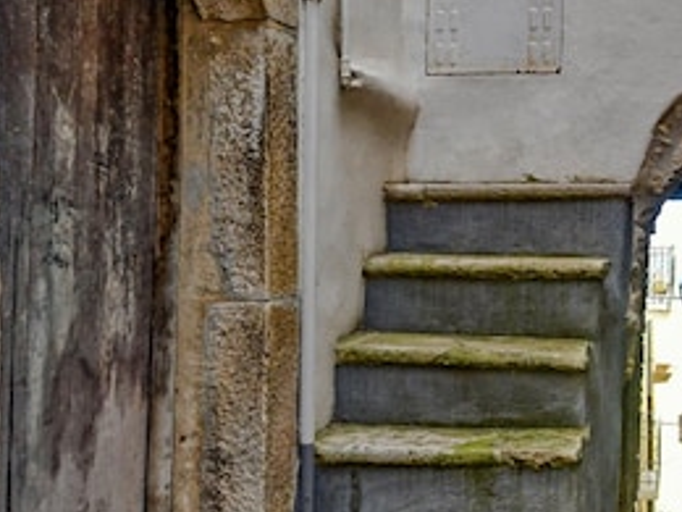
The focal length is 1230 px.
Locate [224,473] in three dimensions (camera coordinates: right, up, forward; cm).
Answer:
(-32, -60, 344)

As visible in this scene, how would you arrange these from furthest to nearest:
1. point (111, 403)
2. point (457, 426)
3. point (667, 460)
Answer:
1. point (667, 460)
2. point (457, 426)
3. point (111, 403)

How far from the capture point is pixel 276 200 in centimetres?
350

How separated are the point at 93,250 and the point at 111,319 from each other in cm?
19

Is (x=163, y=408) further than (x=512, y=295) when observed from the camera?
No

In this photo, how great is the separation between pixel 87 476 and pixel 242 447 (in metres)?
0.47

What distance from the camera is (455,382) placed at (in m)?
3.95

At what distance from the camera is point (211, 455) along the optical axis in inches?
135

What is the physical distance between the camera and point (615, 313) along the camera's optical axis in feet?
13.9

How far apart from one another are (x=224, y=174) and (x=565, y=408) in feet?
4.20

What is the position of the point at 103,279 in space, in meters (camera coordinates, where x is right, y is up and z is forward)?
(-0.59, -0.06, 3.19)

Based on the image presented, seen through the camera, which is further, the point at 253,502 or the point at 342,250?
the point at 342,250

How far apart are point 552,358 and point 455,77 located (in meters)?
1.20

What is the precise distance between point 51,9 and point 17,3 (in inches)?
5.4

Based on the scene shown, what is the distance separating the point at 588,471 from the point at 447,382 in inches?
21.2

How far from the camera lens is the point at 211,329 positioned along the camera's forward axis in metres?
3.43

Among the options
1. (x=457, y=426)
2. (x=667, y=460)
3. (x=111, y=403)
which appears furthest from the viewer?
(x=667, y=460)

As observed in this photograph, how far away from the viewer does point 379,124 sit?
14.2ft

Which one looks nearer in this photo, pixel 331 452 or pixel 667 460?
pixel 331 452

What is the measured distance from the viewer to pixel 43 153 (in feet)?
9.56

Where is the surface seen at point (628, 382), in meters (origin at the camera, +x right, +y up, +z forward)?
(1.11, -0.49, 4.66)

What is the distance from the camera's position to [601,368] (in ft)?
13.4

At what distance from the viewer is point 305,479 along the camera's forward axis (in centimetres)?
368
